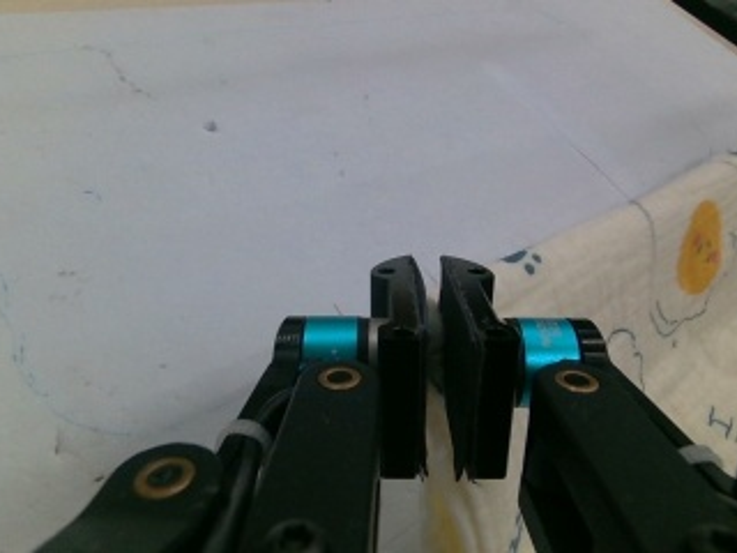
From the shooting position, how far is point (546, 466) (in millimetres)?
70

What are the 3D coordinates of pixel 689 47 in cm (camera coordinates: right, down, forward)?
(30.8, -22.0, 46.8)

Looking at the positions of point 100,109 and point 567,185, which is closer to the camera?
point 100,109

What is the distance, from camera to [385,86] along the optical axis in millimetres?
272

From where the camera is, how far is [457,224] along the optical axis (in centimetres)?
22.1

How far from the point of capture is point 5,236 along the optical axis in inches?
6.24

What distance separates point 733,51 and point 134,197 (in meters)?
0.60

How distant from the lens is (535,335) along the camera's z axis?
8.1 cm

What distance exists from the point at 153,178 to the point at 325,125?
0.09 m

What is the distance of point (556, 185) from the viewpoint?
0.26 meters

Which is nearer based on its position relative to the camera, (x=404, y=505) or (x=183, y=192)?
(x=404, y=505)

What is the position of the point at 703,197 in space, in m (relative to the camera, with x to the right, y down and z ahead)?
(0.151, -0.036, 0.221)

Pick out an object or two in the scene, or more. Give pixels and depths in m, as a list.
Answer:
- cloth (696,321): 0.215 m

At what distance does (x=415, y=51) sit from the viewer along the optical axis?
30.8cm

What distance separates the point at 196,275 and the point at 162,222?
2.6 centimetres

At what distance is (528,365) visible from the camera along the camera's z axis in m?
0.08

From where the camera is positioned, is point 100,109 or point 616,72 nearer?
point 100,109
